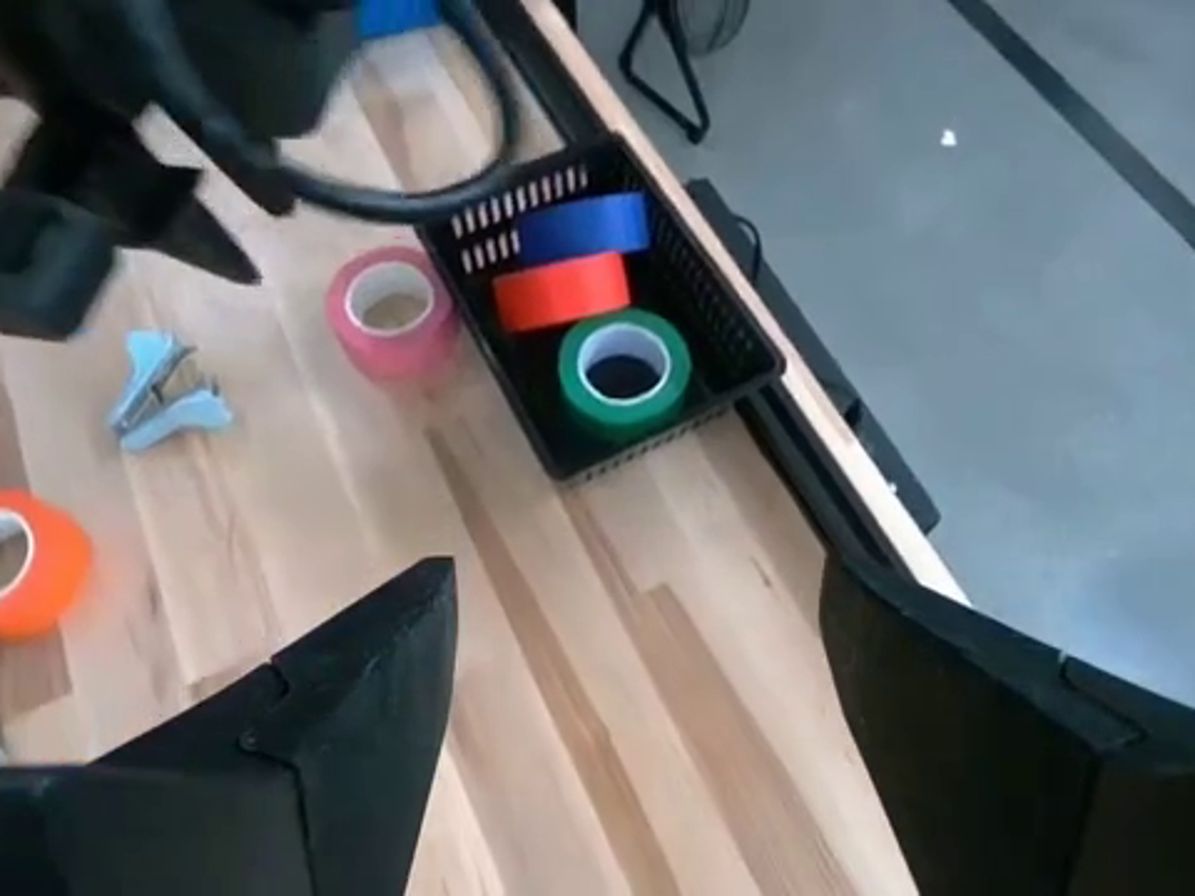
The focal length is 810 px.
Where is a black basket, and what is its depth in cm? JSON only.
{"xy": [678, 287], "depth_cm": 39.1}
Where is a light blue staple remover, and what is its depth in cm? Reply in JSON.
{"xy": [148, 414], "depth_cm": 38.1}
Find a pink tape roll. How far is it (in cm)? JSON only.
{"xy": [397, 352], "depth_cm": 38.5}
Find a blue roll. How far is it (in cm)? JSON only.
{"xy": [596, 225], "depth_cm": 35.6}
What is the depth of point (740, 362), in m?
0.365
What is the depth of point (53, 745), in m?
0.329
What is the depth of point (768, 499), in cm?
37.3
